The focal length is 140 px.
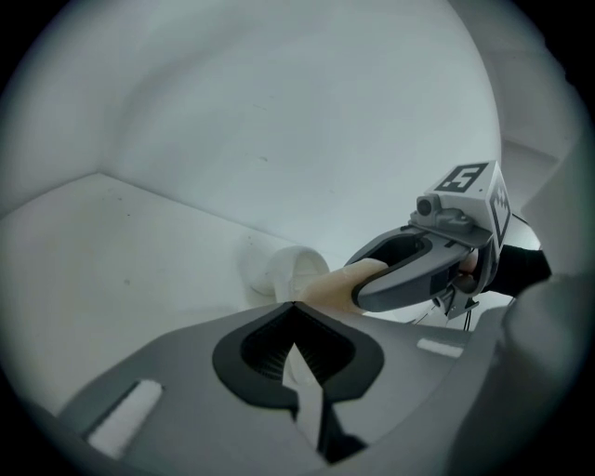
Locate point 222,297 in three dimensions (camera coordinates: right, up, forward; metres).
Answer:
(-0.090, -0.073, 0.147)

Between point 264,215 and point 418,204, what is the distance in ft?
0.935

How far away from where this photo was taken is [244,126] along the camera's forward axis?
0.218 metres

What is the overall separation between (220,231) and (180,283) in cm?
12.8

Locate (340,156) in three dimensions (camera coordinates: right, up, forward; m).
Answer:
(0.099, 0.188, 0.295)

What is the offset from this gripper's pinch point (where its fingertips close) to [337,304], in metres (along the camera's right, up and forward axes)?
(0.029, -0.010, 0.011)

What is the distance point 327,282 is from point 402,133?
1.520 feet

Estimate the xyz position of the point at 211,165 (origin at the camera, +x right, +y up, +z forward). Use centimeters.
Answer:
(-17.1, 14.0, 23.3)

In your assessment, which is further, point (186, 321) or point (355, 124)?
point (355, 124)

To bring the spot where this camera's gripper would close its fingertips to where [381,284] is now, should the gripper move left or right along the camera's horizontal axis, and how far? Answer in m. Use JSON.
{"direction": "right", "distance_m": 0.052}

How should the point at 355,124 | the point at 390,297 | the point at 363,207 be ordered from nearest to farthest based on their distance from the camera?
the point at 390,297 < the point at 355,124 < the point at 363,207

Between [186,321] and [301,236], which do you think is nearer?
[186,321]

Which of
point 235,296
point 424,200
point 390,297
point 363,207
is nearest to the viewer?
point 390,297

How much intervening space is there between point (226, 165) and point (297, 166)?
14.6 centimetres

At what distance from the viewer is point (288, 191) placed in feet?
0.999

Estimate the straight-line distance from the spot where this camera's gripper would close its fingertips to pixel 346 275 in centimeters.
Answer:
3.8

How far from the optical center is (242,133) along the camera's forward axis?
0.730ft

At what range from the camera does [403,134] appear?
0.961 feet

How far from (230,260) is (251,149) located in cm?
21.4

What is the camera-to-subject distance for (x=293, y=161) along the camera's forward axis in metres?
0.276

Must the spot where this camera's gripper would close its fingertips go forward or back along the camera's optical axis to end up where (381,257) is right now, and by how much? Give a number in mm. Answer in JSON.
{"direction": "forward", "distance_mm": 29}

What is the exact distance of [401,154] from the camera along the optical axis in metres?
0.325

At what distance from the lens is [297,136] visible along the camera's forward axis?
252mm

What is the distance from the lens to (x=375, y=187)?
1.177 ft

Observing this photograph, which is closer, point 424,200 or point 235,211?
point 424,200

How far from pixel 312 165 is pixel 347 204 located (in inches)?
5.55

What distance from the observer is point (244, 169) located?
0.256m
